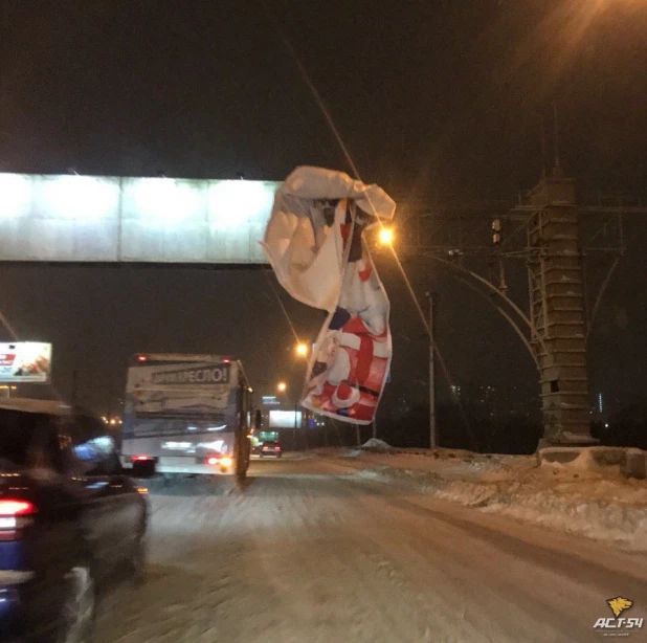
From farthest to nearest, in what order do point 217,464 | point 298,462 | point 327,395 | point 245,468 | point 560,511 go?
point 298,462
point 245,468
point 217,464
point 560,511
point 327,395

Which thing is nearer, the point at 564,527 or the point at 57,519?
the point at 57,519

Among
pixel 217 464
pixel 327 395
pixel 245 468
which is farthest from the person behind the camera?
pixel 245 468

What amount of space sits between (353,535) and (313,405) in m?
2.13

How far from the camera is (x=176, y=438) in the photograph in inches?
791

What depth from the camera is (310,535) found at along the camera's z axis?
11.9 meters

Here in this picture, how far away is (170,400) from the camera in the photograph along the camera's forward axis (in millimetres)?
20250

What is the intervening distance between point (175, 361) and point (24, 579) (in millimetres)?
15556

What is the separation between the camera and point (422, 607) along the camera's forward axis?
701 centimetres

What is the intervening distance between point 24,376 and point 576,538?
197 ft

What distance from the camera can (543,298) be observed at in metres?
26.8

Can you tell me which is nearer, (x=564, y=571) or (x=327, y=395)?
(x=564, y=571)

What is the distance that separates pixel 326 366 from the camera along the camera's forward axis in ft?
36.3

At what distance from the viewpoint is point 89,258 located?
89.9 feet

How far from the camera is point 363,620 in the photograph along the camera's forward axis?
21.7 ft

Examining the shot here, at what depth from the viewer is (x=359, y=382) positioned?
36.7 feet

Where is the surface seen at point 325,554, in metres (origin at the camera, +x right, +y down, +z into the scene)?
(0.02, 2.92, 10.02)

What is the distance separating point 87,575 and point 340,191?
6.75 m

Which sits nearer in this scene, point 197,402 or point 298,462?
point 197,402

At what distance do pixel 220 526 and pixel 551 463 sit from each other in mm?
12147

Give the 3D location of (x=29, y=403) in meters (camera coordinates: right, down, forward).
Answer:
(-2.26, 0.63, 6.14)

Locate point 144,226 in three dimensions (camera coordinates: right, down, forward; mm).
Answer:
(-6105, -3240, 27312)

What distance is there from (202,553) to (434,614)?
13.7ft
